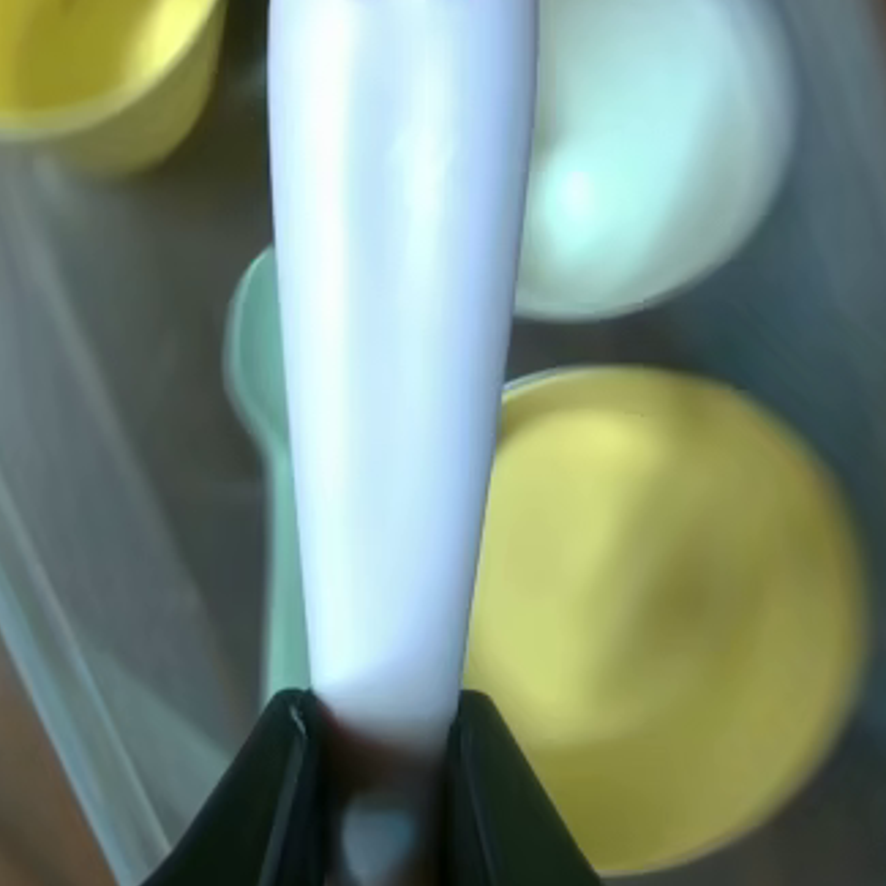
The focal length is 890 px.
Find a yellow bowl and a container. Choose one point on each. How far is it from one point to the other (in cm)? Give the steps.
Yellow bowl: pixel (628, 467), depth ≈ 24.2 cm
Container: pixel (44, 282), depth ≈ 24.9 cm
Difference in the image plane ≈ 17.0 cm
Depth difference = 24.9 - 24.2 = 0.7 cm
Straight-line distance = √(difference in the image plane² + depth difference²) = √(17.0² + 0.7²) = 17.0 cm
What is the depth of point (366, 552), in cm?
8.2
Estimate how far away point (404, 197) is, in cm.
6.9
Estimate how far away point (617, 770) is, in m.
0.223
